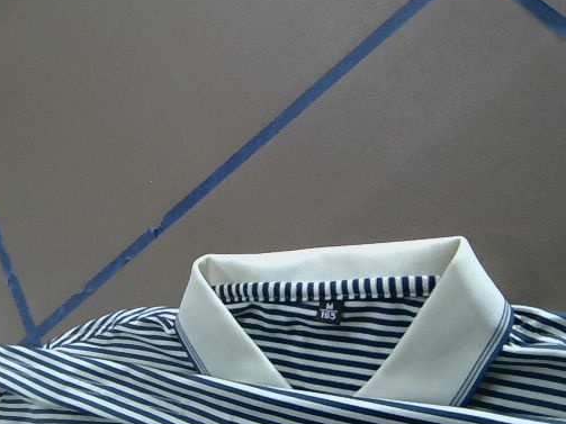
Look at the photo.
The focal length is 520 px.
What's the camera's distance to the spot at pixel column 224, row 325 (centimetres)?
About 26.0 cm.
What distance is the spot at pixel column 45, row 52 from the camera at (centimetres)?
About 46.2 cm.
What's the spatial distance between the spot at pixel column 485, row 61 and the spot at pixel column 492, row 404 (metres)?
About 0.185 m.
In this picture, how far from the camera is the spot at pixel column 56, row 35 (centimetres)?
About 46.2 cm.
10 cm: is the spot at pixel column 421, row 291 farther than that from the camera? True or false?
True.
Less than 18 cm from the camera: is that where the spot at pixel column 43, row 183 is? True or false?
False.
